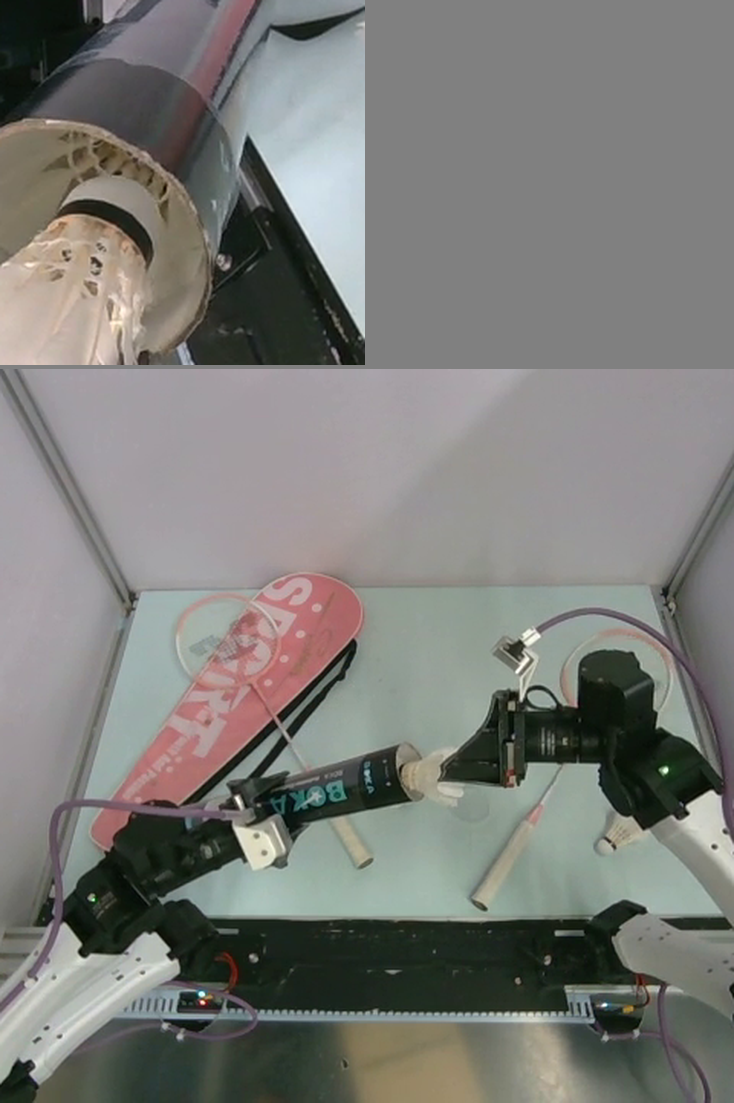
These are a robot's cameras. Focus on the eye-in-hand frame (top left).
<question>Is the tube at (160, 50) in excess of 10 centimeters from the lens?</question>
<answer>yes</answer>
<question>Which has the larger distance to the camera, the white shuttlecock at (11, 352) or the point at (192, 126)? Answer in a sentence.</question>
<answer>The point at (192, 126) is further away.</answer>
<question>Range to the point at (25, 174)? Answer in a sentence.</question>
<answer>It's about 17.6 centimeters away.</answer>
